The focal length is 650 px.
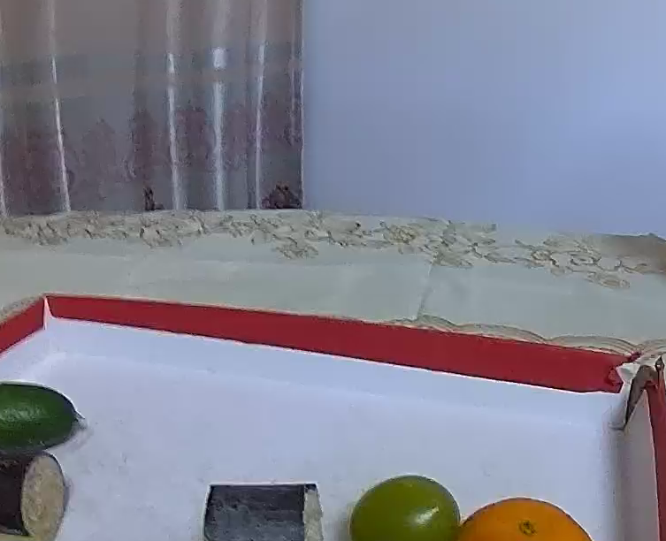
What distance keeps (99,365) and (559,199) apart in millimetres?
891

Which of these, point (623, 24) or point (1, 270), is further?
point (623, 24)

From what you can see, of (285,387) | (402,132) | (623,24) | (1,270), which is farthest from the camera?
(402,132)

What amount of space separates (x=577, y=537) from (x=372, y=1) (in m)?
1.167

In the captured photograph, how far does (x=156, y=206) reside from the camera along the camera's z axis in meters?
1.202

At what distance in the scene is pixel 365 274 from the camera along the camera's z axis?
463mm

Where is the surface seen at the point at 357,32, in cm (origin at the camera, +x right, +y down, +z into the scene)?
(3.2, -45.7, 121.0)

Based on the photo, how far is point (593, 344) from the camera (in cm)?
35.7

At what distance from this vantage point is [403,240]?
0.544m

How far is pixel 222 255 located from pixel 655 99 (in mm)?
754

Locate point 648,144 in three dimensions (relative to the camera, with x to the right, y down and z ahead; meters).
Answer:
(0.479, -0.215, 0.943)

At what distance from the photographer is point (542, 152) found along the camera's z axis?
3.451 ft

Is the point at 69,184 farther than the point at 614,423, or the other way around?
the point at 69,184

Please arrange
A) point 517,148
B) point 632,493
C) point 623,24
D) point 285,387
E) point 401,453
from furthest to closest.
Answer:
1. point 517,148
2. point 623,24
3. point 285,387
4. point 401,453
5. point 632,493

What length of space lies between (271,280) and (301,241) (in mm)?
86

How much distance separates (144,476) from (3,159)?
890 mm

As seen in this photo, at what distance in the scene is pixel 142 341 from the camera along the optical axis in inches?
13.10

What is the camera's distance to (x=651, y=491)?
0.650 ft

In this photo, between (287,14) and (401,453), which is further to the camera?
(287,14)

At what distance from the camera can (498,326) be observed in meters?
0.378

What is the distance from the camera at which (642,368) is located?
0.254 metres

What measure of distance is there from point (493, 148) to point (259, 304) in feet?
2.598

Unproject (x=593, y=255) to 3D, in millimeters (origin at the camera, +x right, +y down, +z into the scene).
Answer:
(213, -17, 521)
